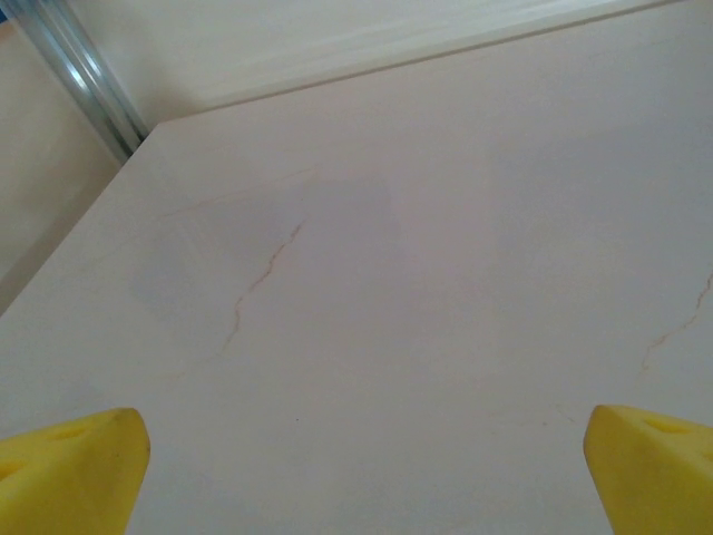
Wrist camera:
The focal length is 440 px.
[request] Q: distance between point (88, 60) and the metal post at pixel (84, 73)? Reply in plain English.
[reply] Roughly 1.3 centimetres in a straight line.
[request] Which of the metal post at pixel (84, 73) and point (504, 367) is the camera farther from? Reply in plain English.
[reply] That would be the metal post at pixel (84, 73).
[request] So is point (284, 206) further from the camera than 15 centimetres, would you say? Reply YES or NO.
[reply] YES
[request] Measure how far point (284, 206) and point (383, 297) are from each other. Reply in plain English.
[reply] The distance is about 11.4 centimetres.
[request] What's the camera depth reading for point (383, 297)? Reply in plain English.
[reply] The depth is 21.3 centimetres.
